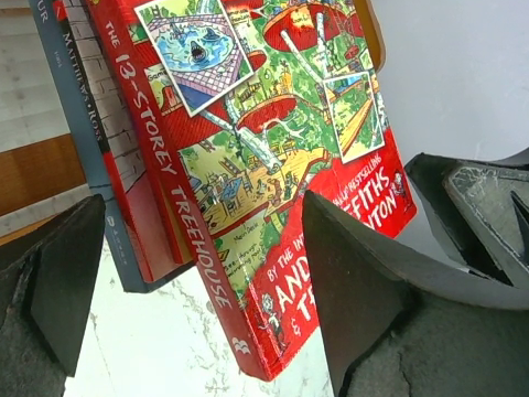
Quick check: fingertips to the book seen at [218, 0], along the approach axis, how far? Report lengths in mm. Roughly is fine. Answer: Around 58 mm
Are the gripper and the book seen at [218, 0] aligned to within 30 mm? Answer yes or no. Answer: No
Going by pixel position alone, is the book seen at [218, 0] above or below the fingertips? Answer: Above
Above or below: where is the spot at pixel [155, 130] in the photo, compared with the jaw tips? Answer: Above
